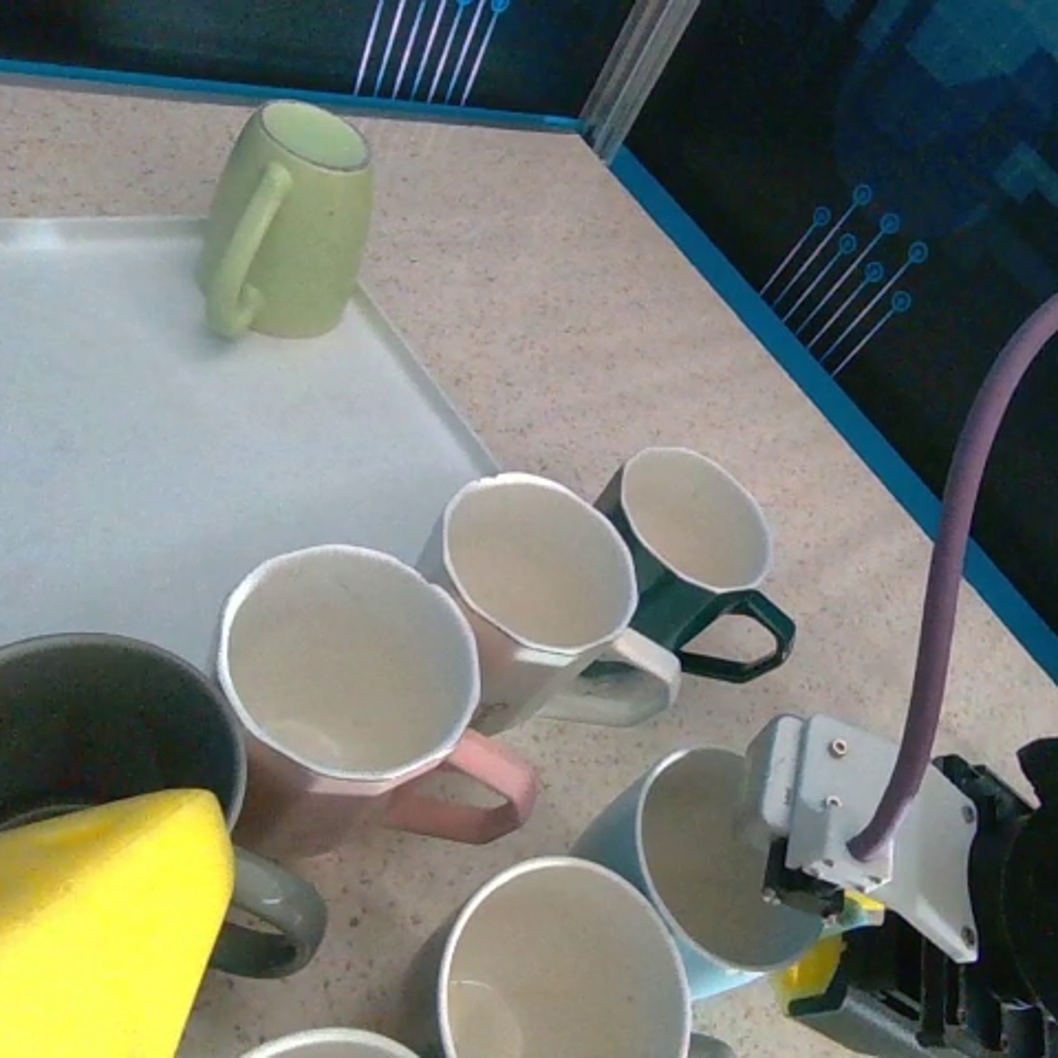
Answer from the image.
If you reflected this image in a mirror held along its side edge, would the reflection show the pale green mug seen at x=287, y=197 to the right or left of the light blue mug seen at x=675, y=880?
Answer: right
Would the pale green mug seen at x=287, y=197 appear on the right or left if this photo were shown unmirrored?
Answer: left
